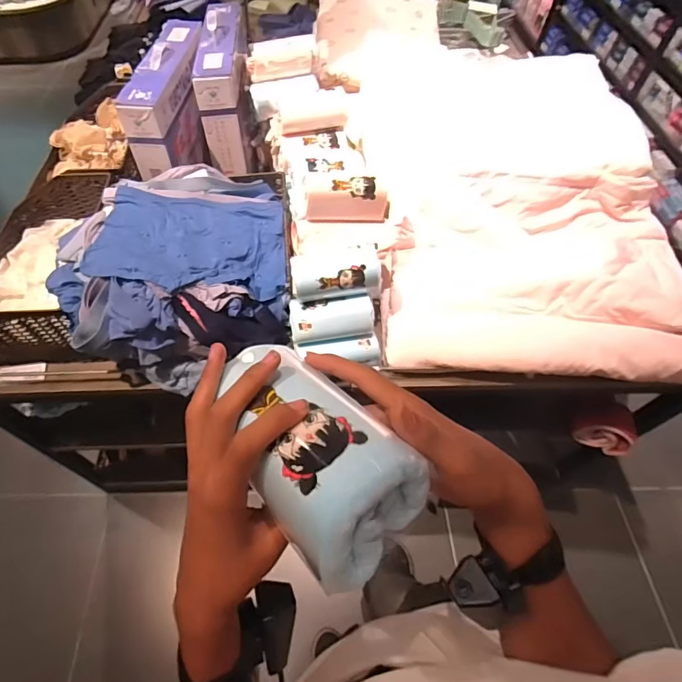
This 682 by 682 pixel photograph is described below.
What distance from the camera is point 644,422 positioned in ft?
3.730

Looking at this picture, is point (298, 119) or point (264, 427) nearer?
point (264, 427)

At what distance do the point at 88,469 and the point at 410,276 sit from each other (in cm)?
122.7

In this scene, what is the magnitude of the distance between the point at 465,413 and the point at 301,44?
1.077m

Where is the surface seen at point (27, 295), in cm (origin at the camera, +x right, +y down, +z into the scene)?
(-72.7, -10.7, 93.3)

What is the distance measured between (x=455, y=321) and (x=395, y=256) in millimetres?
219

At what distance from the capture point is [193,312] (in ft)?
2.534

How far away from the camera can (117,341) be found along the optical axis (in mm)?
768

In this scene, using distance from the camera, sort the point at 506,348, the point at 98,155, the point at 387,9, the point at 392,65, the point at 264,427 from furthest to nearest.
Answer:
the point at 387,9
the point at 392,65
the point at 98,155
the point at 506,348
the point at 264,427

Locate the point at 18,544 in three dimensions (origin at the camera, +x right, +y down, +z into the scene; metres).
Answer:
(-1.179, 0.739, 1.520)

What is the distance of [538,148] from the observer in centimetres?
115.0

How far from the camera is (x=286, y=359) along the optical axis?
0.336 m

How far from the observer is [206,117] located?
0.943 meters

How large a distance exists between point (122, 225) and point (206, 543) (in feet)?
2.367

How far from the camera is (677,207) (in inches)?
81.17

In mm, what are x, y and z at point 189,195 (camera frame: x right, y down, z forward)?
(-333, -319, 904)

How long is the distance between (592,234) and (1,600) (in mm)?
2124

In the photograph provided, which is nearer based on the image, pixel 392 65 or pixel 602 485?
pixel 392 65

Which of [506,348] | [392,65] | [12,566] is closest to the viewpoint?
[506,348]

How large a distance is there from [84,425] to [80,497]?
623mm

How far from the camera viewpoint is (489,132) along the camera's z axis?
1.163 metres

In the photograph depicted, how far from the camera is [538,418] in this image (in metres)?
1.244
